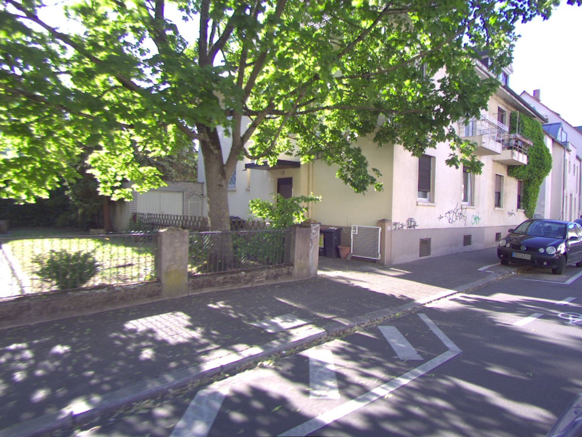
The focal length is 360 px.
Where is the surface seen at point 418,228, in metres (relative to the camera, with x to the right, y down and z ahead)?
(4.05, 0.30, 11.36)

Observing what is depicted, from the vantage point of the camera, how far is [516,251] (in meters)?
10.2

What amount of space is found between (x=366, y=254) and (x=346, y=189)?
2148 mm

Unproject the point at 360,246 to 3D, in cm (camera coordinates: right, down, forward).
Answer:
(212, 82, 1101)

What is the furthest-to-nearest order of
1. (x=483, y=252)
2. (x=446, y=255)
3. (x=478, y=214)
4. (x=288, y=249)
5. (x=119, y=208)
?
(x=119, y=208), (x=478, y=214), (x=483, y=252), (x=446, y=255), (x=288, y=249)

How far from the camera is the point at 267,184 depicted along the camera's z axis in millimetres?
13854

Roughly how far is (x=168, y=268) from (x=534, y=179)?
20.8 m

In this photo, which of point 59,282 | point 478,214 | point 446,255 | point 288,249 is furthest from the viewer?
point 478,214

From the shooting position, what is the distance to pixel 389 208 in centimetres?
1046

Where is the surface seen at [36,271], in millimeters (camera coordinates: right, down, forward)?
(-3450, 691, 4999)

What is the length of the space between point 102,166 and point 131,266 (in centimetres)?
222

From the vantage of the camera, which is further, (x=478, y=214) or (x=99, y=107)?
(x=478, y=214)

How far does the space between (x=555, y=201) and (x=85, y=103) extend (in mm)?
31352

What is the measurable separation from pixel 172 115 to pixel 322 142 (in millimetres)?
6408

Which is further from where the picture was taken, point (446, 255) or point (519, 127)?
point (519, 127)

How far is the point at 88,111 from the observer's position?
440cm

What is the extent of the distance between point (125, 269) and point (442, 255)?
9.72m

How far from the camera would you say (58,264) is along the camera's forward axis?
16.6 feet

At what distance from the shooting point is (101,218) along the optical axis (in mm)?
17400

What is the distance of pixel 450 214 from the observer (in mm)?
12985

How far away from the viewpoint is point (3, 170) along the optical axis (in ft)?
20.3

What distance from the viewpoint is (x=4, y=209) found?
19703mm

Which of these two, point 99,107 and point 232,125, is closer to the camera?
point 99,107
